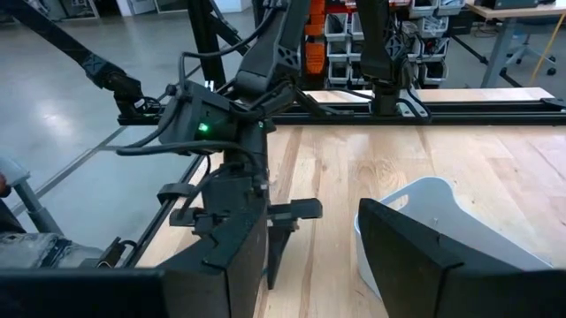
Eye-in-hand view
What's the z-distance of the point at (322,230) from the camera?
I'd say 15.6 inches.
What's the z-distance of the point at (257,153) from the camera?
I'd say 13.5 inches.
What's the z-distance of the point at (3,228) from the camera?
I'd say 28.3 inches.
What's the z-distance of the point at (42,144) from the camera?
I'd say 100.0 inches.
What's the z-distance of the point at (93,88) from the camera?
I'd say 142.0 inches.
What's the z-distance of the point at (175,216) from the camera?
I'd say 14.0 inches.
